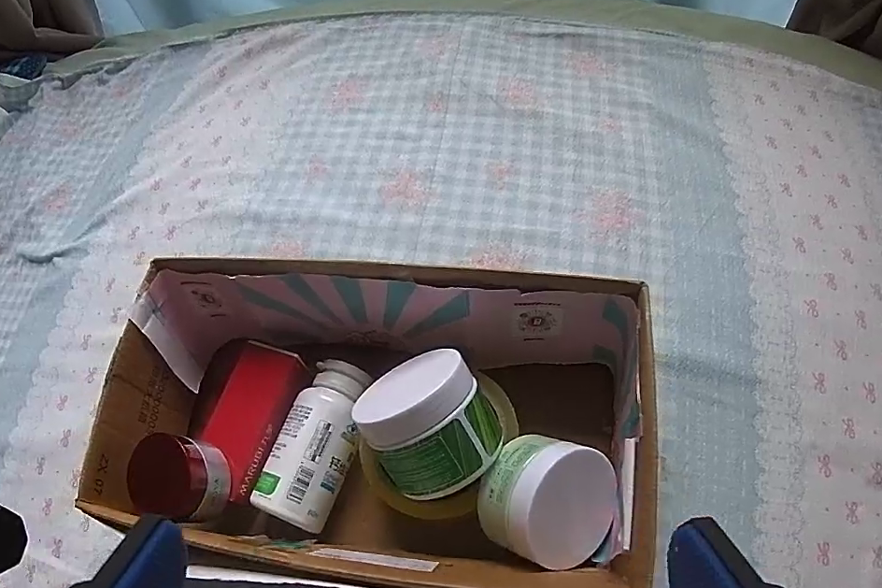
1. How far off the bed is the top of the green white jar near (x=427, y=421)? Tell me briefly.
It reaches 9.2cm.
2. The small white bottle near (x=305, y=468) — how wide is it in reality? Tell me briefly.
Somewhere near 4.7cm.
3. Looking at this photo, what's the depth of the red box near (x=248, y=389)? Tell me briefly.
It's 36.0cm away.
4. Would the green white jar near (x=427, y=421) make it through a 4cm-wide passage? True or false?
false
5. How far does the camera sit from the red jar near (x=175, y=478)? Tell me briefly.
30.1cm or so.
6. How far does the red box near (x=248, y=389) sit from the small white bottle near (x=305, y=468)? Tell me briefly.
7.1cm
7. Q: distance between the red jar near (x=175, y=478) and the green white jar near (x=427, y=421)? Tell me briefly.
It comes to 14.9cm.
